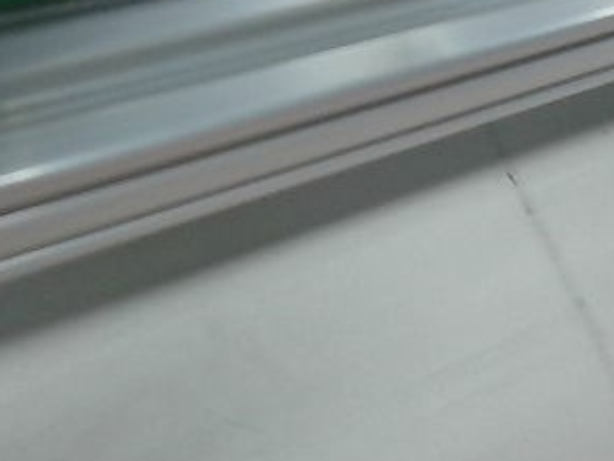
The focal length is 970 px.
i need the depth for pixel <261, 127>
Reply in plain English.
The picture puts pixel <261, 127> at a depth of 13.1 centimetres.
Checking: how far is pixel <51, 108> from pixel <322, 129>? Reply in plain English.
As the crow flies, pixel <51, 108> to pixel <322, 129> is 4.0 centimetres.
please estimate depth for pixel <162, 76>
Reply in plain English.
Pixel <162, 76> appears at a camera distance of 12.7 centimetres.
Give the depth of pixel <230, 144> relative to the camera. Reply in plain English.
The depth of pixel <230, 144> is 13.0 centimetres.
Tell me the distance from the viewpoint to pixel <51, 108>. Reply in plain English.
Pixel <51, 108> has a depth from the camera of 12.1 centimetres.
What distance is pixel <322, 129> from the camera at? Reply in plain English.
The distance from the camera to pixel <322, 129> comes out to 14.3 centimetres.
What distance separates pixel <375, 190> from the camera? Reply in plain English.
From where the picture was taken, pixel <375, 190> is about 36.5 centimetres away.
